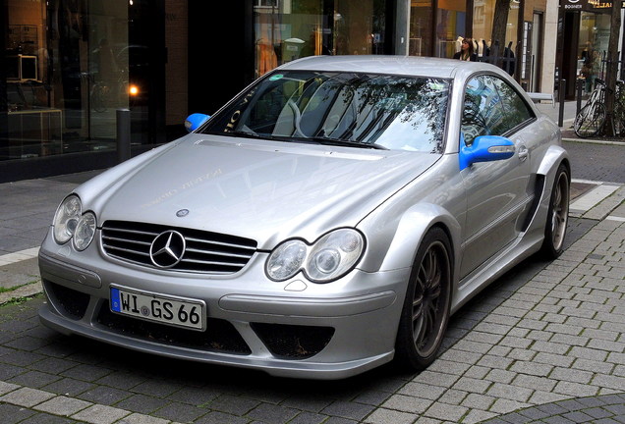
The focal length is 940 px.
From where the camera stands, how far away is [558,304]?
608cm

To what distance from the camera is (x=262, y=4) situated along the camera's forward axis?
49.7ft

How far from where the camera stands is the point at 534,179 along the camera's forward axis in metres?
6.64

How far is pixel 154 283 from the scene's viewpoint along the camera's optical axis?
4246mm

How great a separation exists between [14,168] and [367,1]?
10014 mm

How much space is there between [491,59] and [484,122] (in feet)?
18.7

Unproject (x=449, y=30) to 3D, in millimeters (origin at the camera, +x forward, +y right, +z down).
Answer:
(23094, 3358, -4441)

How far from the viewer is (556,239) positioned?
7.40 m

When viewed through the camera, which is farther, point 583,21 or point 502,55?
point 583,21

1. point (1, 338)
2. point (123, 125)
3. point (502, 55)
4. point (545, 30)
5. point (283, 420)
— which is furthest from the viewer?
point (545, 30)

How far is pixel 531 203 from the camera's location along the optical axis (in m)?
6.61

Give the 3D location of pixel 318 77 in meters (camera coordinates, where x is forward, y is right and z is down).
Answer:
(6.01, 0.04, -0.86)

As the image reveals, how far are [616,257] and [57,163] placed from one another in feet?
21.3

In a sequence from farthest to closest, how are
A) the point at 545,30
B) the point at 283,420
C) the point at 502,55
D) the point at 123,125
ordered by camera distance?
the point at 545,30 > the point at 502,55 > the point at 123,125 > the point at 283,420

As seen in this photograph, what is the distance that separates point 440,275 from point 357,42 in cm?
1396

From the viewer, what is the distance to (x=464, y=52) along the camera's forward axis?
1697 centimetres

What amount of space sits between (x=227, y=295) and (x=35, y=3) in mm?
8021

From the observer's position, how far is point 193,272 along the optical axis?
4.25 metres

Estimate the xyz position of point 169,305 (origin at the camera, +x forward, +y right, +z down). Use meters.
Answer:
(4.23, -0.64, 0.42)

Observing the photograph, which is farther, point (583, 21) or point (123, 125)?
point (583, 21)

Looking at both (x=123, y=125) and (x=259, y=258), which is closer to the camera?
(x=259, y=258)

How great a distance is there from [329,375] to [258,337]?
1.17 feet

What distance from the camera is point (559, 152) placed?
712 cm
